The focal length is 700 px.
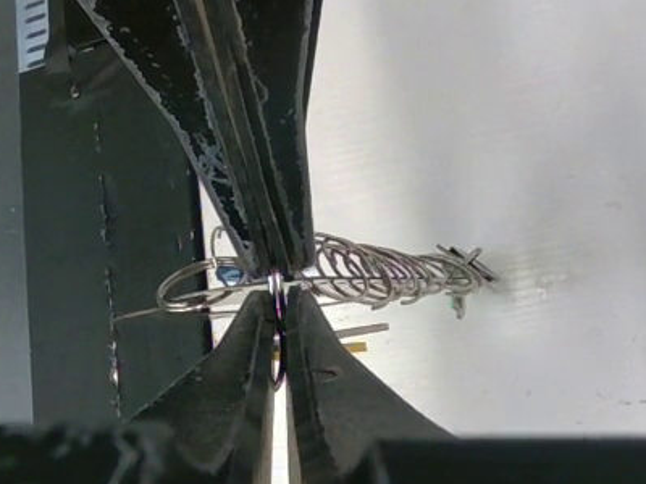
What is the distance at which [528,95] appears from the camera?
14.68 inches

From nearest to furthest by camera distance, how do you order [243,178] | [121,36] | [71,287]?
[121,36]
[243,178]
[71,287]

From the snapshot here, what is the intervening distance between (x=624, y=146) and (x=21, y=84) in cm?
39.0

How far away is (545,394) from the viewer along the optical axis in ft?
1.17

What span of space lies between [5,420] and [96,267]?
0.400 feet

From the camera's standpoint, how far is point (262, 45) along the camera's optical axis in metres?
0.10

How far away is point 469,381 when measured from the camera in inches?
14.48

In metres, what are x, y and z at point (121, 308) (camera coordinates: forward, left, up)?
(0.435, 0.128, -0.042)

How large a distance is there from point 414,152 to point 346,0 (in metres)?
0.10

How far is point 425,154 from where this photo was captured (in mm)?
387

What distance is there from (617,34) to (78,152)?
0.33 meters

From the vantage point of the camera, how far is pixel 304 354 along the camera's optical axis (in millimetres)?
104

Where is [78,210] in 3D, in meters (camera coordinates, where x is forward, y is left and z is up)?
(0.453, 0.163, 0.021)

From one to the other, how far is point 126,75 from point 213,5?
380mm

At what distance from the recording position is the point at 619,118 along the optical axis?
358 mm

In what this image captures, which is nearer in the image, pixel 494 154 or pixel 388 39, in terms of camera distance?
pixel 494 154

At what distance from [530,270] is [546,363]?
1.87 inches

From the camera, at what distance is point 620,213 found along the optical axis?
0.35 meters

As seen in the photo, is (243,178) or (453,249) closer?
(243,178)

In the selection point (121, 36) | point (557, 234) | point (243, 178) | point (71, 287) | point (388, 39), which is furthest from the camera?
point (71, 287)

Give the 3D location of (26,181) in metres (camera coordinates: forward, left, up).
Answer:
(0.469, 0.205, 0.042)

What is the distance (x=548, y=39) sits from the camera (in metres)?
0.37

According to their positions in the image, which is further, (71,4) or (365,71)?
(71,4)
